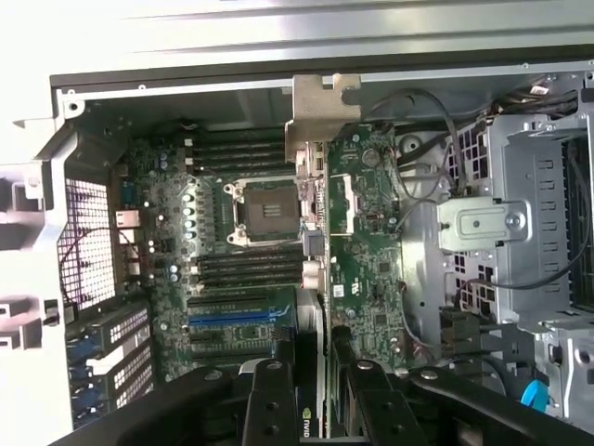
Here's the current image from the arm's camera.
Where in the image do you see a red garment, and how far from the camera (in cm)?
no red garment visible

